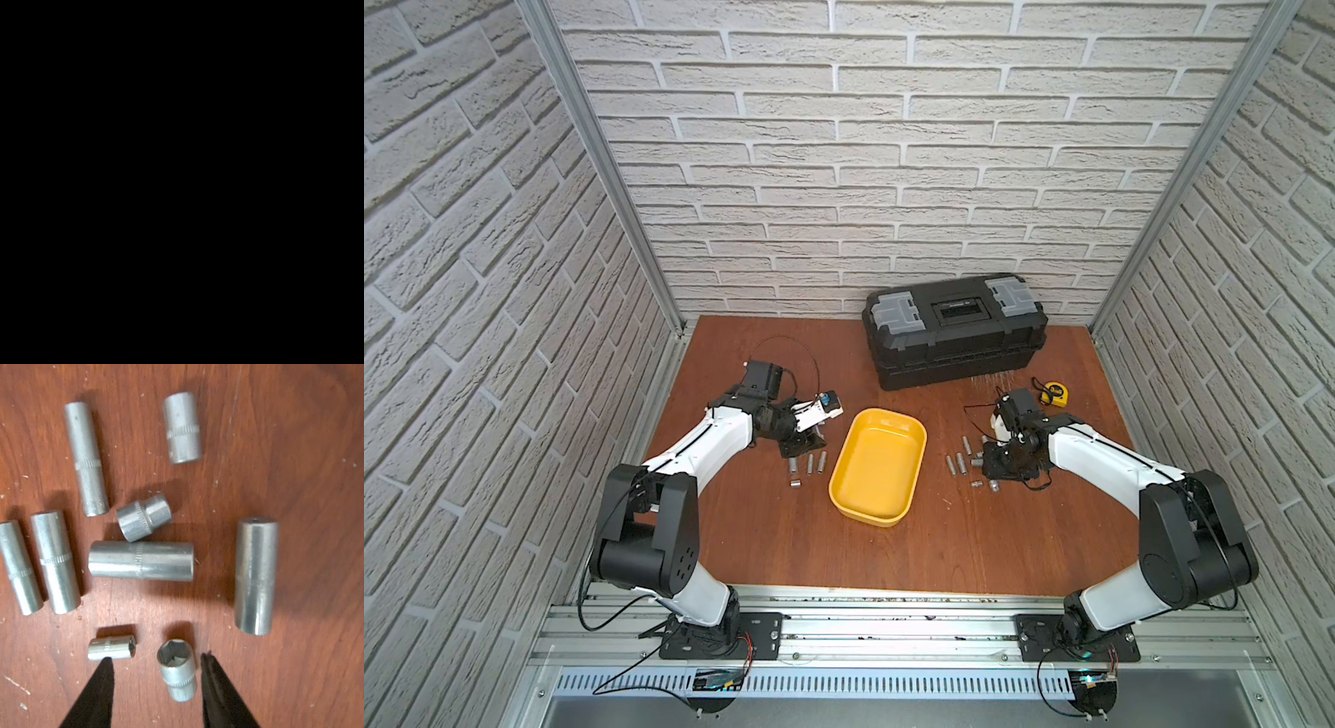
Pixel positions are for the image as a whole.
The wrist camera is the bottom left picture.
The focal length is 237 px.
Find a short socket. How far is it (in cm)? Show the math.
Pixel: (177, 674)
Edges: (162, 676), (195, 665)
Size in the image = sqrt((195 - 162)^2 + (676 - 665)^2) = 35 px
Actual size ≈ 1.7 cm
Depth = focal length * actual size / size in the image = 237 * 1.7 / 35 = 11.5 cm
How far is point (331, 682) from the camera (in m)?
0.119
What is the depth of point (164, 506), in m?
0.100
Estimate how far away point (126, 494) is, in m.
0.113
